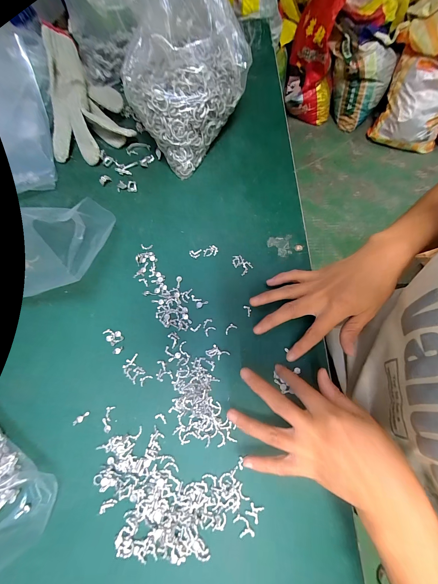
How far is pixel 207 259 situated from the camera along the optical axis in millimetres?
308

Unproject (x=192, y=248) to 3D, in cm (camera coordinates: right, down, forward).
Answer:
(-3.5, -5.8, 31.1)

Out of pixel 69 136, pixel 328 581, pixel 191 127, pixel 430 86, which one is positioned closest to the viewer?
pixel 328 581

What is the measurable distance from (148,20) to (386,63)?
4.861ft

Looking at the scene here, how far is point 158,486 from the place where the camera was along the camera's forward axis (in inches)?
9.06

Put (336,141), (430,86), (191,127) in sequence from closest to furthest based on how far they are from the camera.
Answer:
1. (191,127)
2. (430,86)
3. (336,141)

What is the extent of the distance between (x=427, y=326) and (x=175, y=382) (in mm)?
245

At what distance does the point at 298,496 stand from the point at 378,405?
0.125m

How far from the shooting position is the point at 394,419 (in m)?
0.208

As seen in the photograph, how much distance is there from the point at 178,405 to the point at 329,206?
1.253 meters

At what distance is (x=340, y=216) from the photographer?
1164 mm

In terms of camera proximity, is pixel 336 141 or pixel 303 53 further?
pixel 336 141

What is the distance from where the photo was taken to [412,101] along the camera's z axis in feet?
3.821

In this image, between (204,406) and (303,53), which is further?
(303,53)

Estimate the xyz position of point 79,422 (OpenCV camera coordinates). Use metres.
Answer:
(-0.152, 0.144, 0.253)

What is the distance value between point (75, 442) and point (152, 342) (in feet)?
0.422

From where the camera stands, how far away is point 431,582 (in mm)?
147

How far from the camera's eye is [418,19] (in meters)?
1.061

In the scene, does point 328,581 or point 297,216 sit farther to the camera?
point 297,216

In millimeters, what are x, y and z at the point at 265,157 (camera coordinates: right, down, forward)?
(72, -204, 356)

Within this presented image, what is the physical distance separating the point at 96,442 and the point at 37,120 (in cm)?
44.7

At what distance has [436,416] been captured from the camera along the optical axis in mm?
158

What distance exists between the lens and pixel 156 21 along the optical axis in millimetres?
298
